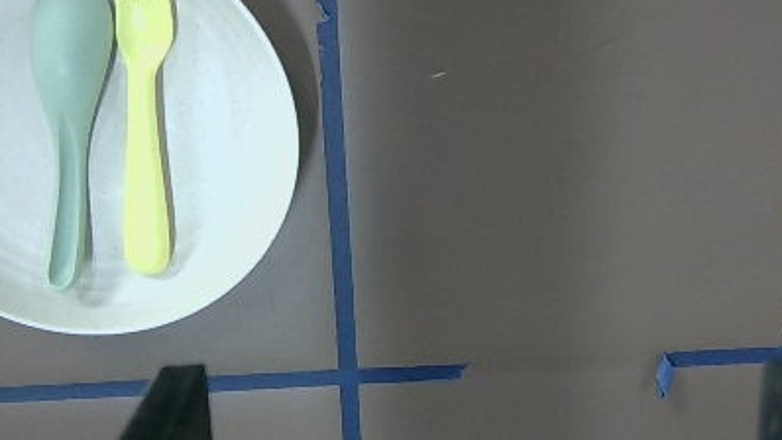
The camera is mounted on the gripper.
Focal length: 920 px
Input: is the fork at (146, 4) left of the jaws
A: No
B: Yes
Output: B
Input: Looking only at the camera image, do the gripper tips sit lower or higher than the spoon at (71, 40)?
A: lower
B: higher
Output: A
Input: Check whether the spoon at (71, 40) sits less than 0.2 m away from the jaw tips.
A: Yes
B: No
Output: B
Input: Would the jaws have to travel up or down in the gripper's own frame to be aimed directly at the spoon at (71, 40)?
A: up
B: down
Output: A
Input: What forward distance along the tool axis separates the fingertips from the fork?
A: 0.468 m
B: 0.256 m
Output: B
